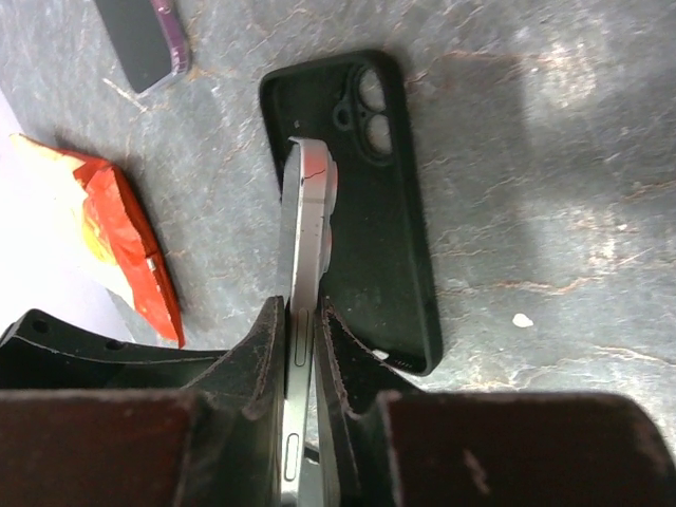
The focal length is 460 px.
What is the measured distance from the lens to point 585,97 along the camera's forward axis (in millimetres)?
134

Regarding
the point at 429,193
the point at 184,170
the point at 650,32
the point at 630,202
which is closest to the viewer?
the point at 650,32

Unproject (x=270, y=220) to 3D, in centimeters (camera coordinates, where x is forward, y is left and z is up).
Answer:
(27.1, 4.1, 2.0)

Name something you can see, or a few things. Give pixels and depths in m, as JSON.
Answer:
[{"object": "black phone case", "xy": [390, 254], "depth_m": 0.212}, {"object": "silver phone", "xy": [306, 227], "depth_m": 0.123}]

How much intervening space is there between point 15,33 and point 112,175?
0.225 metres

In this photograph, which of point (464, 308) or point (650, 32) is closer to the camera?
point (650, 32)

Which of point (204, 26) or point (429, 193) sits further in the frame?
point (204, 26)

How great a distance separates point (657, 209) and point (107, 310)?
28.99 inches

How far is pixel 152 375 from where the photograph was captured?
0.198m

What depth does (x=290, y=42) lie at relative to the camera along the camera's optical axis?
0.652 ft

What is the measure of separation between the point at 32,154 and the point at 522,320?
0.540 meters

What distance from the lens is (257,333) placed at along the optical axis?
0.108 m

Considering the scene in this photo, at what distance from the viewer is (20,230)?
2.042ft

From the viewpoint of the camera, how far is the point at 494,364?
20.4 cm

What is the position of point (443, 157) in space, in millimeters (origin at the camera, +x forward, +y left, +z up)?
(175, -39, 36)

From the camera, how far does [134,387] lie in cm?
19.8

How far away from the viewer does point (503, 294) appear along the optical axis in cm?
18.4

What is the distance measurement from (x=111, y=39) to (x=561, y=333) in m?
0.305
